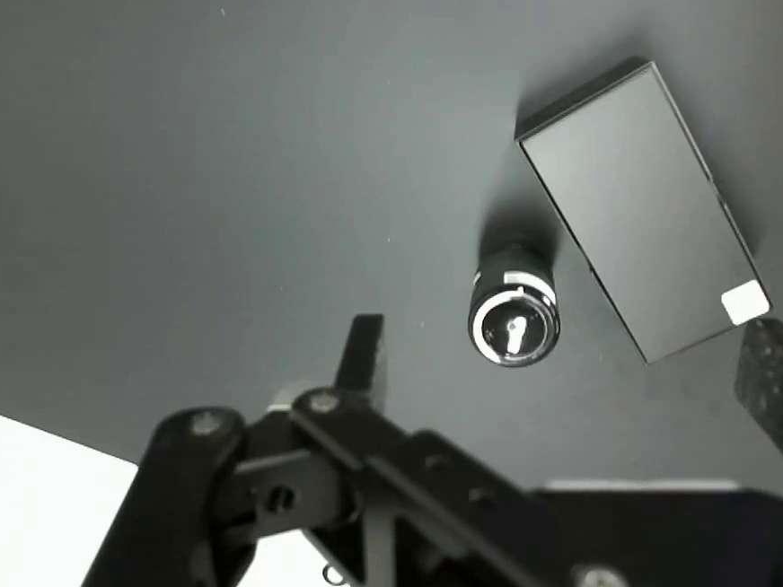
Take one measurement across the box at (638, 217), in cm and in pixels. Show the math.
Real size ~ 10.0 cm
Endpoints: (580, 249), (712, 177)
Size in pixels = sqrt((712 - 580)**2 + (249 - 177)**2) = 150 px
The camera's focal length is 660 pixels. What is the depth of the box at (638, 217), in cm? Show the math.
Depth = focal length * real size / size in pixels = 660 * 10.0 / 150 = 44.0 cm
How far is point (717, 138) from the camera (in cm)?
50.5
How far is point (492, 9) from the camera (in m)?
0.49
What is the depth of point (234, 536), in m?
0.11
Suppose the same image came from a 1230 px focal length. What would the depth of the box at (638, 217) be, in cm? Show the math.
Depth = focal length * real size / size in pixels = 1230 * 10.0 / 150 = 82.0 cm
